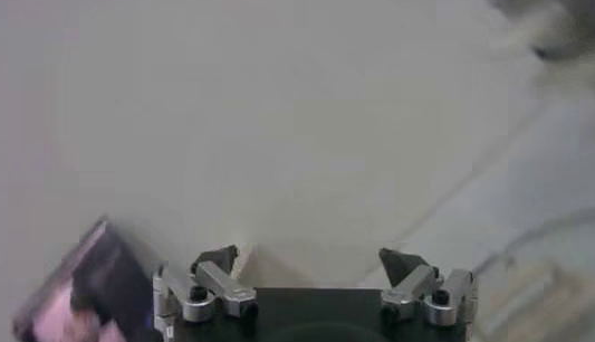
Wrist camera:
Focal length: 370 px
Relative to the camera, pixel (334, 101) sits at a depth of 669 mm.
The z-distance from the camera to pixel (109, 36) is 684 mm.
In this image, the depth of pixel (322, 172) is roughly 690 mm.
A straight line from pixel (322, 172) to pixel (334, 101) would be 134 mm long.
